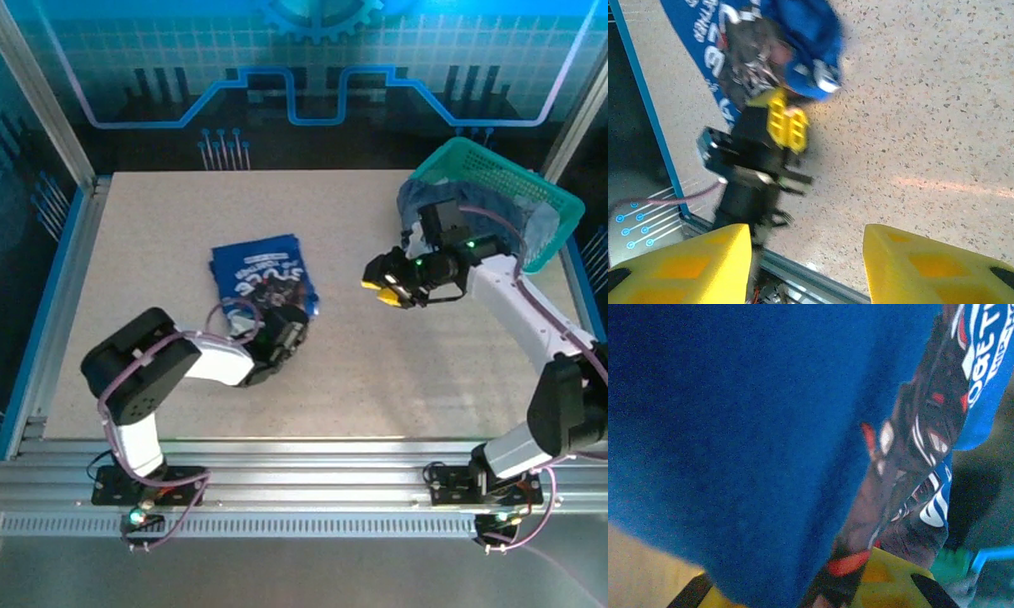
Prompt: How far apart are the fingertips and the t-shirt at (713, 2)? In inches, please. Roughly is fine.
Response: 12 inches

